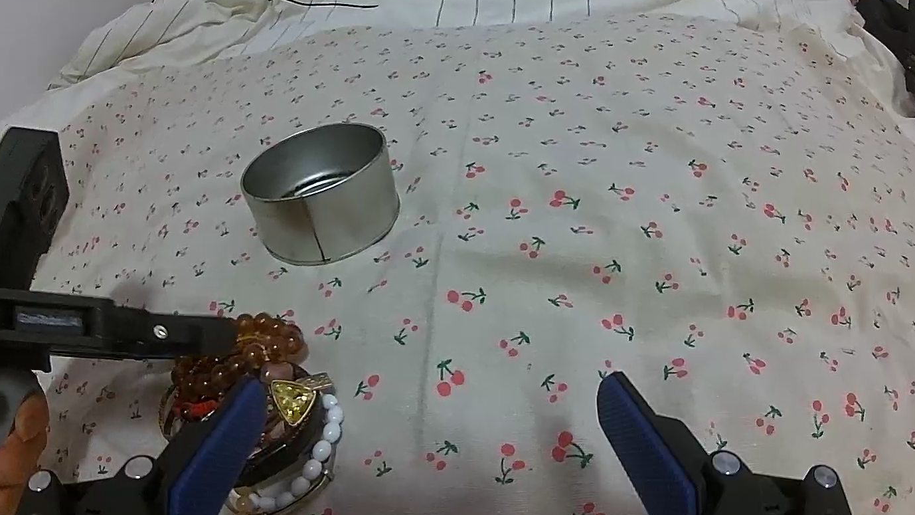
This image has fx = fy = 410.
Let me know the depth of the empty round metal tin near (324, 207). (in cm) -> 22.1cm.
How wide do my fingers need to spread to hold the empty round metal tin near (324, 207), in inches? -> 3.5in.
